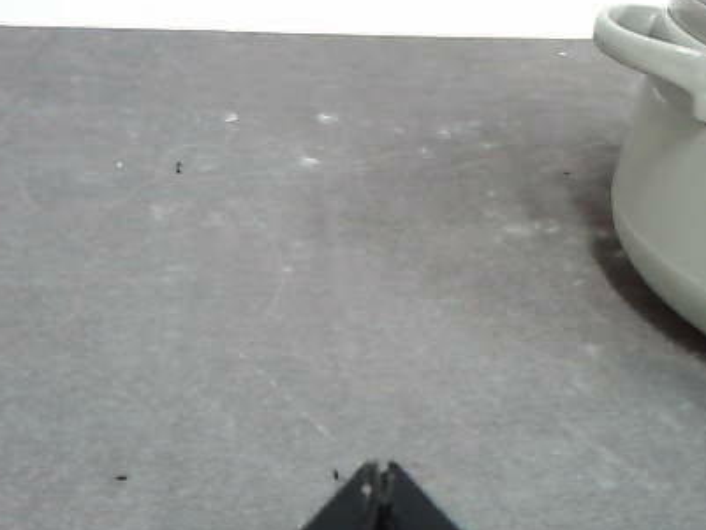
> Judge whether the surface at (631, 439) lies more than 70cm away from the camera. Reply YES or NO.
NO
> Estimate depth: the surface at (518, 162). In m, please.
Somewhere near 0.505m.
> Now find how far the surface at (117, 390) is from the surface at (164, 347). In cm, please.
Roughly 3.0cm.
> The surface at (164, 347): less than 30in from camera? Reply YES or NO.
YES
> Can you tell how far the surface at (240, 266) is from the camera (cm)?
It's about 38.4cm away.
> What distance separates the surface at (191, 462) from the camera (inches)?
Somewhere near 10.7in.
